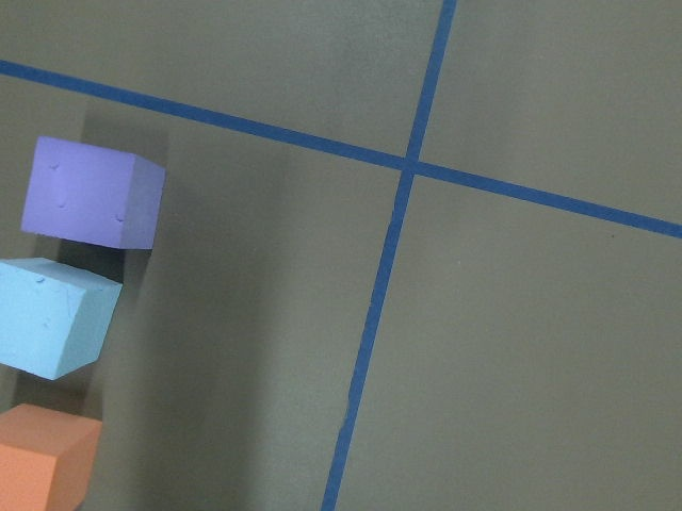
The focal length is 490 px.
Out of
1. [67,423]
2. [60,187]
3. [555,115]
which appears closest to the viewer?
[60,187]

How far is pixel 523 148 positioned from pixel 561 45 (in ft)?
0.277

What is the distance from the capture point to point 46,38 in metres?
0.359

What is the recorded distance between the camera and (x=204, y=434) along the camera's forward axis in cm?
37.0

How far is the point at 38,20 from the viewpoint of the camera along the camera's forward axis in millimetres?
359

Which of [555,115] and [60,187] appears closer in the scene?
[60,187]

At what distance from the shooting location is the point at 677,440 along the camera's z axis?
1.272ft

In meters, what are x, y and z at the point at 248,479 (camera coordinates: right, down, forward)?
(-0.068, 0.170, 0.372)

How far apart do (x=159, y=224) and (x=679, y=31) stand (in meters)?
0.425

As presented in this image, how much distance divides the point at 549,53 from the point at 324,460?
0.354 m

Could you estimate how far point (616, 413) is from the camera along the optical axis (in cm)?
38.5

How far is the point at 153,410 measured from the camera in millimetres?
368

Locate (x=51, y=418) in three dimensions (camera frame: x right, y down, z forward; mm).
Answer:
(-204, 117, 350)

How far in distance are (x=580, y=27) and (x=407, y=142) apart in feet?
0.527

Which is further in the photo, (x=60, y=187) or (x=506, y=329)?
(x=506, y=329)

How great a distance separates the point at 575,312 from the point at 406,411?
0.498ft

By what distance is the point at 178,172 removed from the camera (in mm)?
366

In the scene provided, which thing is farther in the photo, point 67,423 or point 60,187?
point 67,423

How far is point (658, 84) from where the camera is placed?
381 mm

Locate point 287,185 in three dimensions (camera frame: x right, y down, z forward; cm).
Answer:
(-3.9, -5.2, 36.9)

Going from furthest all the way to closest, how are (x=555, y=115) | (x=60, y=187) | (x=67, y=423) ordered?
(x=555, y=115), (x=67, y=423), (x=60, y=187)

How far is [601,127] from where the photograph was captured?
1.244ft

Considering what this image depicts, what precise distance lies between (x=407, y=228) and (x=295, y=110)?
12.2 centimetres
